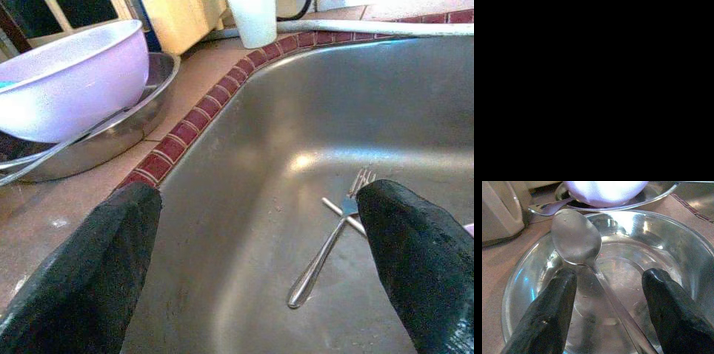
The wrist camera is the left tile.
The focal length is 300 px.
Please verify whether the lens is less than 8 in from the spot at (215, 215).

nope

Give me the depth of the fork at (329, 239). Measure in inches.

11.8 in

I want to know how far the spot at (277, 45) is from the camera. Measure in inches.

12.3 in

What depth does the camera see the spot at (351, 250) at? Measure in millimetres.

284 mm

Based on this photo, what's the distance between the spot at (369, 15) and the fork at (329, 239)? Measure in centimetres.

23.5 cm

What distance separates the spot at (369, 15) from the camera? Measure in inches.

12.1 in

